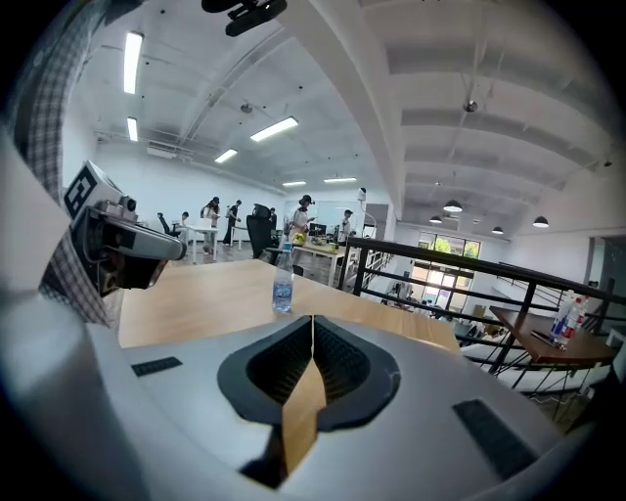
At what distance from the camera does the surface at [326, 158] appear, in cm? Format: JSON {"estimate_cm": 476.7}
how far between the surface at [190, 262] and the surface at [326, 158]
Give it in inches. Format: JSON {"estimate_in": 202.7}
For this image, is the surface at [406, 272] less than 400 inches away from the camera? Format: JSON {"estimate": true}
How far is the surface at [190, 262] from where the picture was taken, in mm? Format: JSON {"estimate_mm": 2638}
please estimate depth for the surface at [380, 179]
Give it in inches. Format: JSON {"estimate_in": 202.6}
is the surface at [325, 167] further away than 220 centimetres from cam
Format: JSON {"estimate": true}
